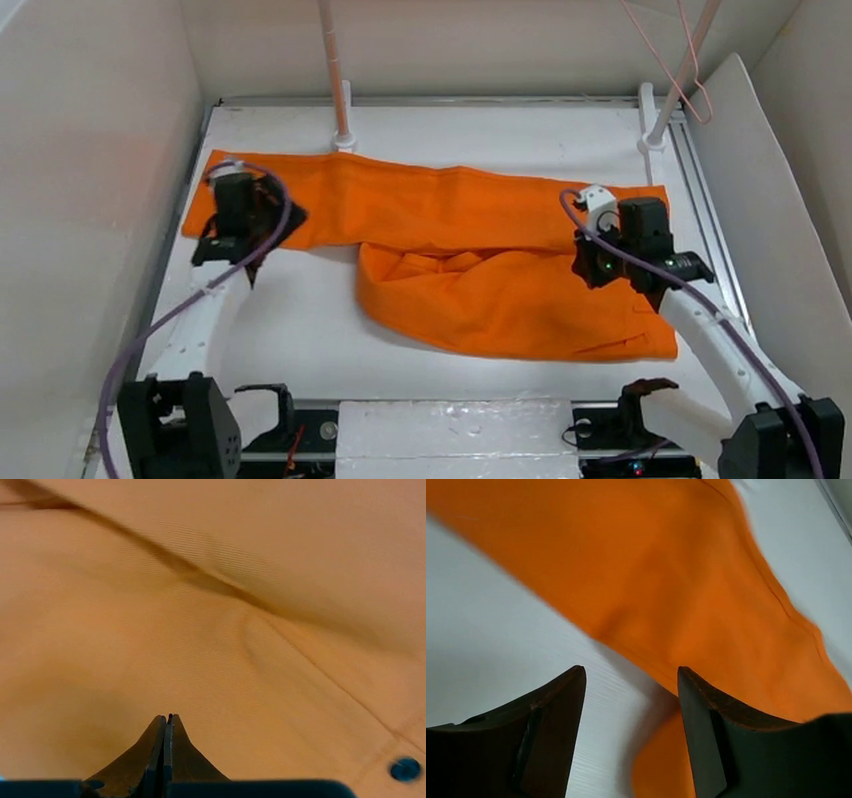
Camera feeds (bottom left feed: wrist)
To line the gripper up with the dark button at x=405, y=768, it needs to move 0.17 m to the right.
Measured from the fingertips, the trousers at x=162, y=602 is 0.12 m away.
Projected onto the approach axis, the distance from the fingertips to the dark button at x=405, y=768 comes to 0.02 m.
